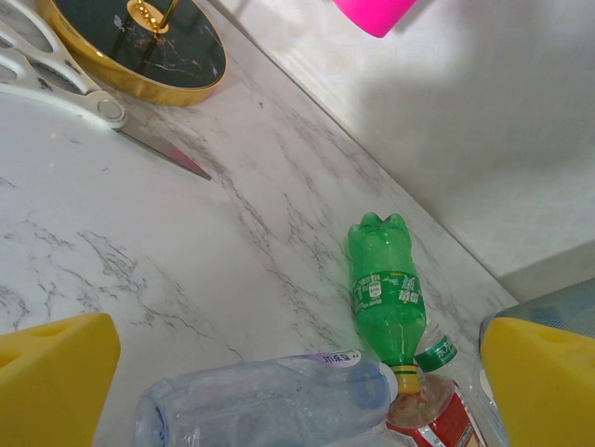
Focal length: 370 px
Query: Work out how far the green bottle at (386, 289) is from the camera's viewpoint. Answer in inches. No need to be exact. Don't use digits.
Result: twelve inches
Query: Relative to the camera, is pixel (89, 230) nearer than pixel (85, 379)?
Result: no
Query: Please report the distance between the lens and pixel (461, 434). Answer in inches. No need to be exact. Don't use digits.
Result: eleven inches
